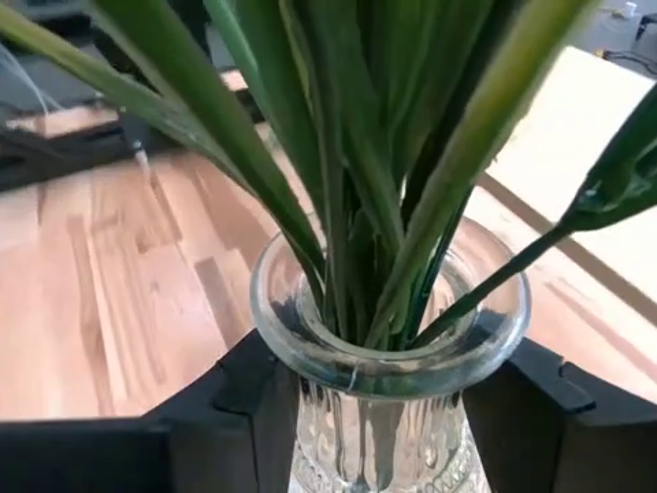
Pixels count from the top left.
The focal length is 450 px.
Compute the depth of point (x=18, y=340) in camera coordinates. Report lengths in m. Leave out the unit.
Answer: 0.371
What's the depth of point (x=362, y=233) in this frame (m)? Leave out the unit.
Answer: 0.074
Give me the range from the camera to point (x=212, y=338). Report lengths in m. Leave out the unit.
Answer: 0.363
distance from camera to point (x=449, y=162) (m)? Leave out the unit.
Answer: 0.061
